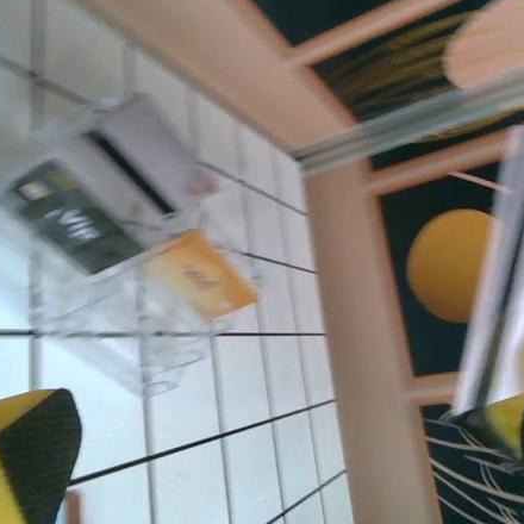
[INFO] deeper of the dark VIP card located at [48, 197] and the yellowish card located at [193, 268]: The yellowish card.
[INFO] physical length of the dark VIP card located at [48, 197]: 8.1 cm.
